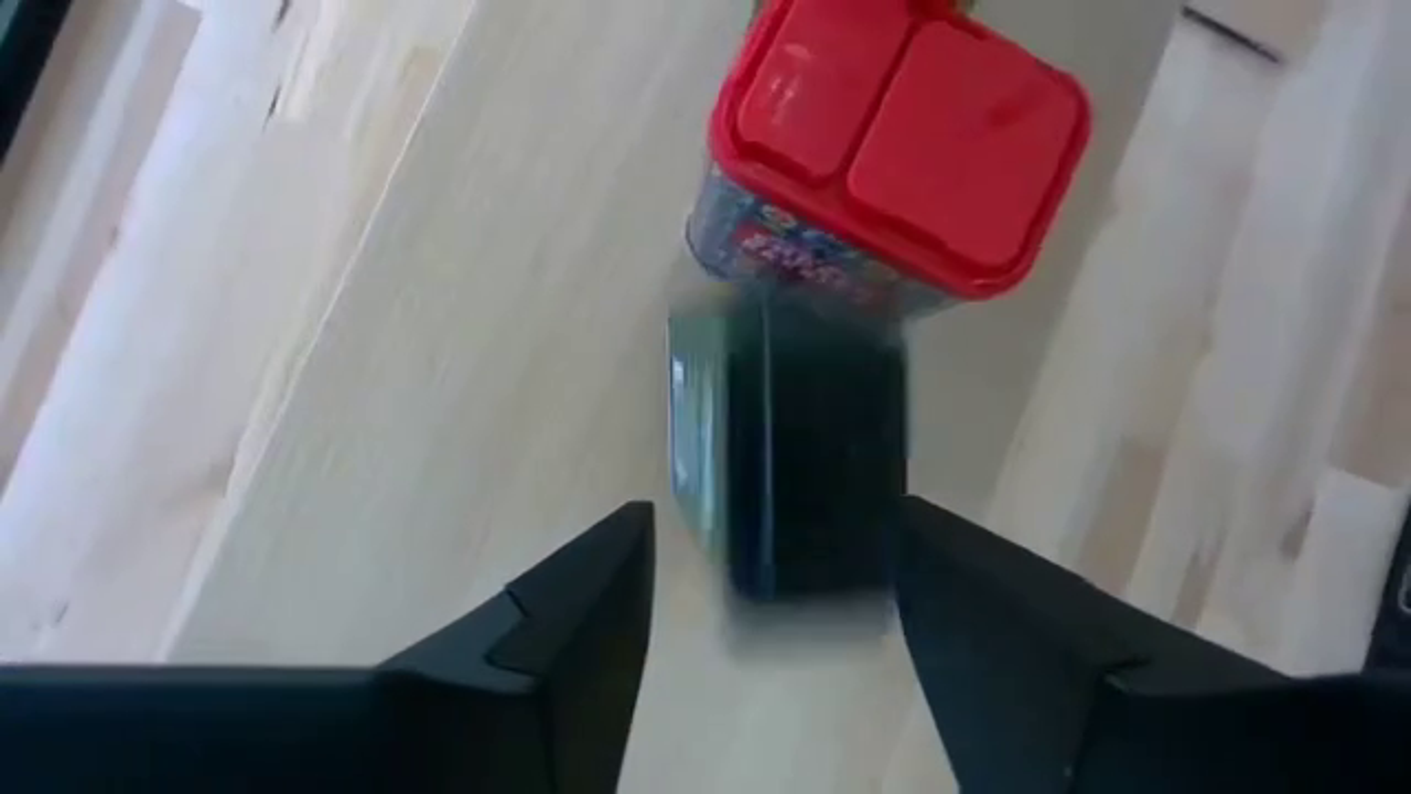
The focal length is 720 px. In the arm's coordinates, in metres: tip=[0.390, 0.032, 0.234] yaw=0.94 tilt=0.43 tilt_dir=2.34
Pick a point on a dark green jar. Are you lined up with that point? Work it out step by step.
Dark green jar: pixel (805, 473)
Spot straight below the gripper: (768, 522)
Offset right in the image ≈ 0.007 m
Offset up in the image ≈ 0.008 m
Image right, in the arm's axes = (cos(yaw), sin(yaw)) = (cos(0.94), sin(0.94)) = (0.590, 0.808)
Image up, in the arm's axes = (-sin(yaw), cos(yaw)) = (-0.808, 0.590)
Move = offset right × image right + offset up × image up = 0.007 × (0.590, 0.808) + 0.008 × (-0.808, 0.590) = (-0.002, 0.010) m
Goal = tip + move = (0.390, 0.032) + (-0.002, 0.010) = (0.388, 0.042) m
Length of the move = √((-0.002)² + 0.010²) = 0.010 m
Lined up (within 0.02 m)? 0.010 < 0.02, so yes
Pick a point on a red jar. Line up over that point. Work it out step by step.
Red jar: pixel (905, 133)
Spot straight below the gripper: (768, 522)
Offset right in the image ≈ 0.027 m
Offset up in the image ≈ 0.068 m
Image right, in the arm's axes = (cos(yaw), sin(yaw)) = (cos(0.94), sin(0.94)) = (0.590, 0.808)
Image up, in the arm's axes = (-sin(yaw), cos(yaw)) = (-0.808, 0.590)
Move = offset right × image right + offset up × image up = 0.027 × (0.590, 0.808) + 0.068 × (-0.808, 0.590) = (-0.039, 0.062) m
Goal = tip + move = (0.390, 0.032) + (-0.039, 0.062) = (0.351, 0.094) m
Length of the move = √((-0.039)² + 0.062²) = 0.073 m
Lined up to begin with (within 0.02 m)? 0.073 ≥ 0.02, so no
